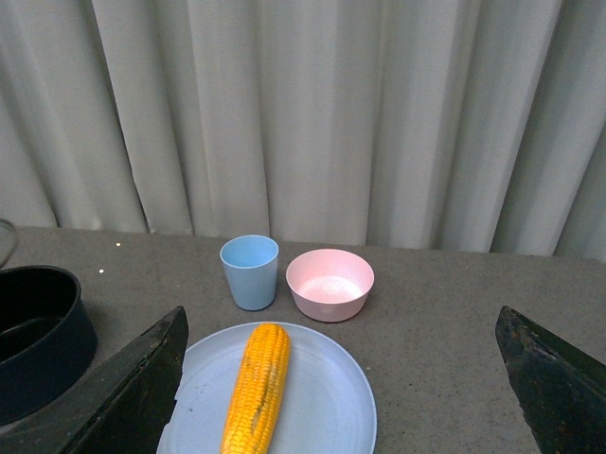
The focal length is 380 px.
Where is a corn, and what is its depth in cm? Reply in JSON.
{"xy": [253, 410], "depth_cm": 33.3}
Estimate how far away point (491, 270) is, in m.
0.594
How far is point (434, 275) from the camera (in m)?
0.583
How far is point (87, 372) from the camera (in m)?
0.434
